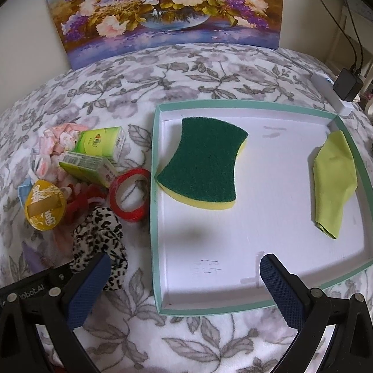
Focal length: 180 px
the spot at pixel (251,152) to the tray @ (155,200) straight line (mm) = 128
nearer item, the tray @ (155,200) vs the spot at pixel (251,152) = tray @ (155,200)
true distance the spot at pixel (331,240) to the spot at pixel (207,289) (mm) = 159
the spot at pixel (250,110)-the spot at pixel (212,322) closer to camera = spot at pixel (212,322)
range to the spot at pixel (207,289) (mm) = 149
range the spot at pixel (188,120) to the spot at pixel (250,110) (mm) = 95
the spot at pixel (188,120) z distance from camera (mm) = 194
